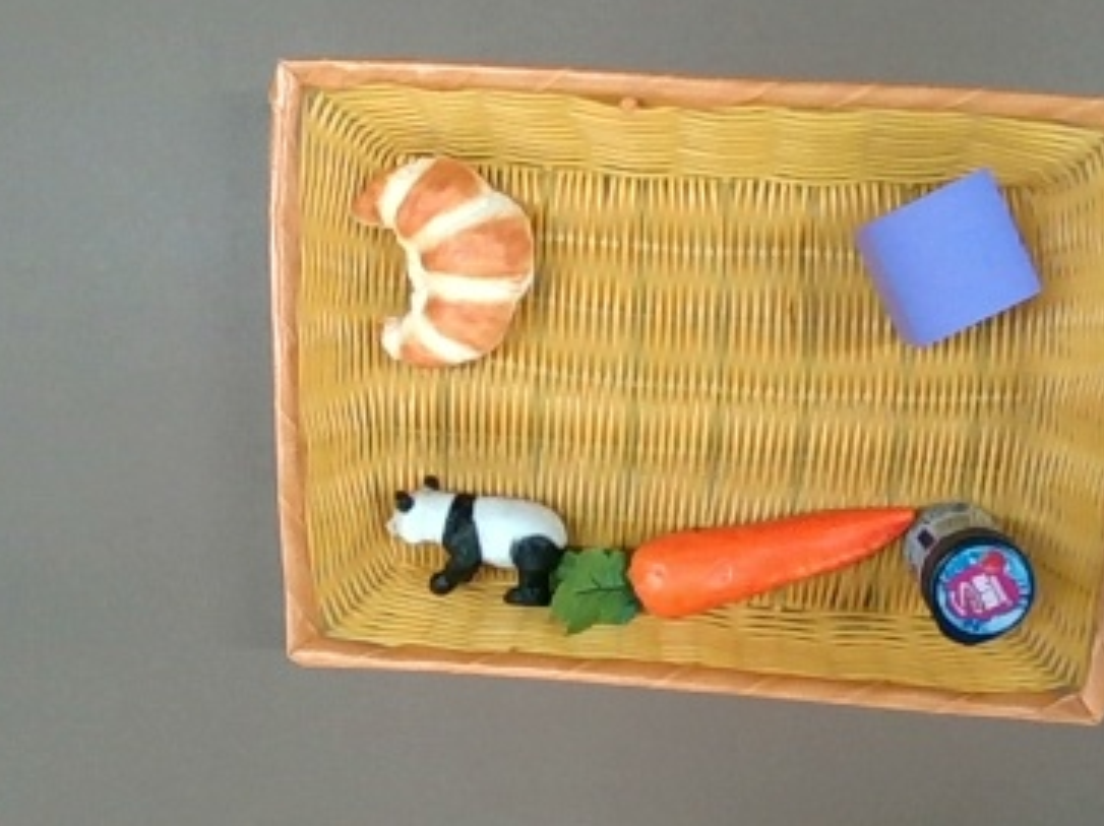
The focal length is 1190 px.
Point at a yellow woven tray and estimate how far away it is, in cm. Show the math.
Pixel: (702, 656)
Edge pixels: (686, 683), (716, 80)
Apparent span = √((716 - 686)² + (683 - 80)²) = 604 px
Actual span ≈ 27.7 cm
Distance from the camera = focal length · actual span / apparent span = 1190 · 27.7 / 604 = 54.6 cm
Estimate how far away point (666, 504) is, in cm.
60.7
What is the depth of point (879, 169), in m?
0.565
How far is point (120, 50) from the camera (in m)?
0.596
